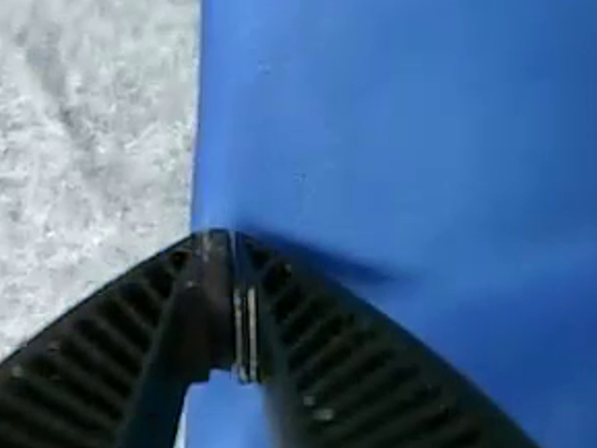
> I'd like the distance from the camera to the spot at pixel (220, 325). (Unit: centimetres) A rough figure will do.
11 centimetres
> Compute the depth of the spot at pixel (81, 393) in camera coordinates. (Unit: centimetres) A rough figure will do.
10 centimetres
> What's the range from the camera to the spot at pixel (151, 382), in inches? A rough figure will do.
4 inches
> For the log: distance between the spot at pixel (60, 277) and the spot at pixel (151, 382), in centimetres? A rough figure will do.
7 centimetres
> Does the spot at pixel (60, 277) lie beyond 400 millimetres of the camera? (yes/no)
no
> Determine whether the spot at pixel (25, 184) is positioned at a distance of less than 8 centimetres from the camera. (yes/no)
no
